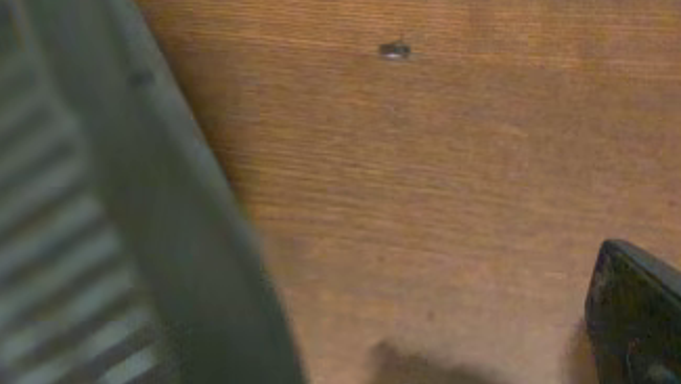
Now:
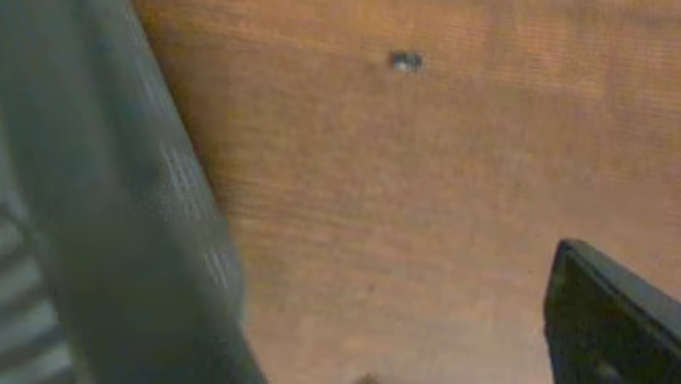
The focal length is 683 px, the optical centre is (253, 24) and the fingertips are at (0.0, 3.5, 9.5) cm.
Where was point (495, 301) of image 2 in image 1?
[495, 263]
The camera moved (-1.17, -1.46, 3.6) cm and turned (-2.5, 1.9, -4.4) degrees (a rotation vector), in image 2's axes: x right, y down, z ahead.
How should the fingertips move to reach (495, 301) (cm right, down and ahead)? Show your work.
Match in image 1: (495, 263)
Lens distortion: small
With the camera's turn undone = (495, 263) rotated by (2.5, -1.9, 4.4) degrees = (449, 244)
Shift in y = 244 - 301 = -57 px
Pixels from centre = 244 - 24 = 220 px
Depth = (focal length * move down - pixels from centre * move ahead) / shift = (683 * (-1.46) - 220 * 3.6) / (-57) = (-997.18 - 792) / (-57) = -1789.18 / (-57) = 31.4 cm
Right of the camera = (x - centre x) * depth / focal length = (495 - 253) * 31.4 / 683 = 11.1 cm
Down from the camera = (y - centre y) * depth / focal length = (301 - 24) * 31.4 / 683 = 12.7 cm
From the fingertips = (right, down, depth) - fingertips = (11.1, 12.7, 31.4) - (0.0, 3.5, 9.5) = (11.1, 9.2, 21.9) cm
Would closing now pinch that exact spot? no
